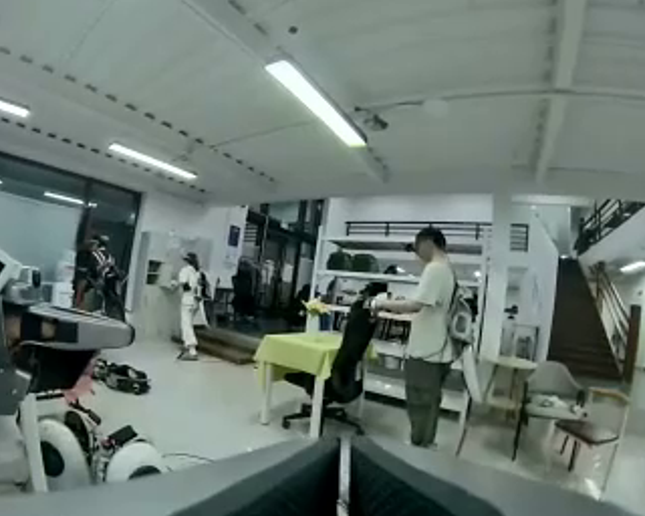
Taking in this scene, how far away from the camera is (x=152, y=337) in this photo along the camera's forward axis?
4762 millimetres

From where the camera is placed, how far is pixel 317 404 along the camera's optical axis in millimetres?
2037

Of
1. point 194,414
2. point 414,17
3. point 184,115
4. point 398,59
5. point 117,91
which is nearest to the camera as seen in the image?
point 414,17

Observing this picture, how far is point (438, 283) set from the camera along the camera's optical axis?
73.80 inches

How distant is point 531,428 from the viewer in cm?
236.2

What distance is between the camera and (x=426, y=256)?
2.037 meters

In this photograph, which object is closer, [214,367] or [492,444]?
[492,444]

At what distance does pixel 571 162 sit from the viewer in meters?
2.648

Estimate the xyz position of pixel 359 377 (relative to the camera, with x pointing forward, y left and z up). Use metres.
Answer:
(2.327, -0.298, -0.972)

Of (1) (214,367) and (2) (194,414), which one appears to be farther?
(1) (214,367)

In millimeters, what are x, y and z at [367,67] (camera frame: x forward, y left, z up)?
(2144, -329, 1470)

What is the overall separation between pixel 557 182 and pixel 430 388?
2809 millimetres

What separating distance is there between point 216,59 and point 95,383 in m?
3.136

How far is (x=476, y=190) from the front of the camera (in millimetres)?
3360

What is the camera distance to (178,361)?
12.187 feet

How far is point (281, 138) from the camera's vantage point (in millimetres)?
3444

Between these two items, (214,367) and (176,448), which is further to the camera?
(214,367)

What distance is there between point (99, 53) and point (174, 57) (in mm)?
679

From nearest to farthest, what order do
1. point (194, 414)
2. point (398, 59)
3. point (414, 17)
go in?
point (414, 17), point (398, 59), point (194, 414)

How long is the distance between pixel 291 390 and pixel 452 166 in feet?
10.819

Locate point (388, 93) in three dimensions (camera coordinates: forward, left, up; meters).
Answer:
(2.416, -0.539, 1.410)

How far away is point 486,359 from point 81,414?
10.585 ft

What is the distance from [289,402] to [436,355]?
5.696 feet
